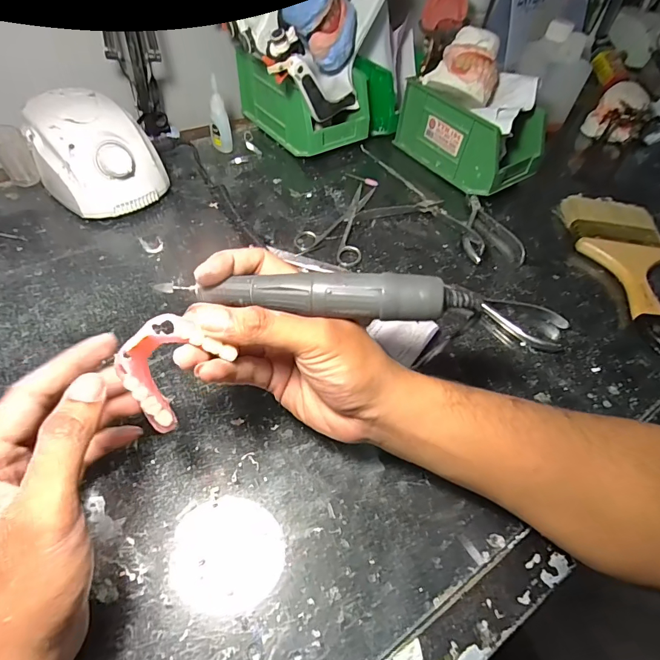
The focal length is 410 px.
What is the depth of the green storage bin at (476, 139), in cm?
52.7
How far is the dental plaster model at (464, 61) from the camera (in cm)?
48.2
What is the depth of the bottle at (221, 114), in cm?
50.0
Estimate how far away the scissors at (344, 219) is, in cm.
45.8
